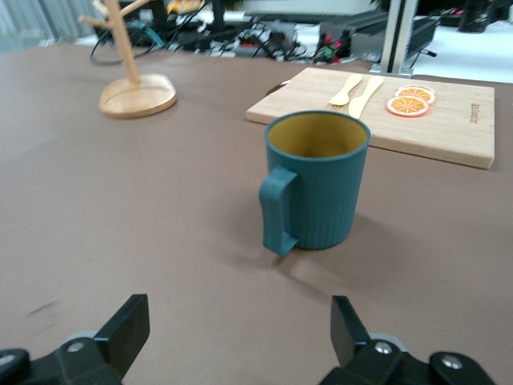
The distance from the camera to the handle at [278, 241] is 25 cm.
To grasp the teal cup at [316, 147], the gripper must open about 8 cm.
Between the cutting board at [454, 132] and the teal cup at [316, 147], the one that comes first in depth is the teal cup.
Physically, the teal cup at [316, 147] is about 12 cm in length.
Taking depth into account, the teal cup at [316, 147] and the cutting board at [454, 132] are 22 cm apart.
